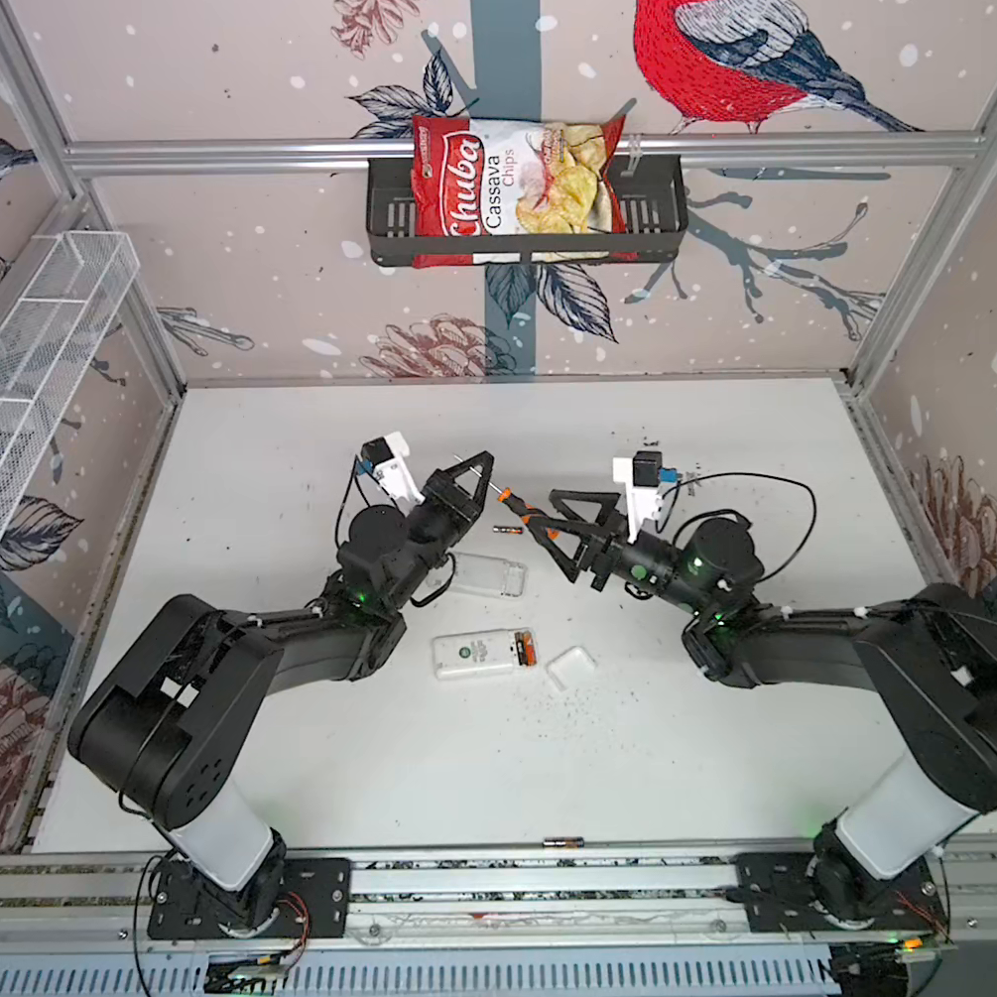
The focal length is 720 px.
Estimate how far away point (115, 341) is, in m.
1.14
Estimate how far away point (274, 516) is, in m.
1.06
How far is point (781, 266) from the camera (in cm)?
112.1
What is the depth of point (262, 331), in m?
1.20
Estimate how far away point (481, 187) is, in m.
0.89
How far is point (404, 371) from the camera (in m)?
1.27
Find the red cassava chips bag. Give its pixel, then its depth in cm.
(470, 178), 88.3 cm
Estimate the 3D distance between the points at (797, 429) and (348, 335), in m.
0.76
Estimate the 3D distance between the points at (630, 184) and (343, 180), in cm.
39.5
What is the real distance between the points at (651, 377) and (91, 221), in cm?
89.8
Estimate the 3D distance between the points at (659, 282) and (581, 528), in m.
0.56
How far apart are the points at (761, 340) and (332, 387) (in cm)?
74.4
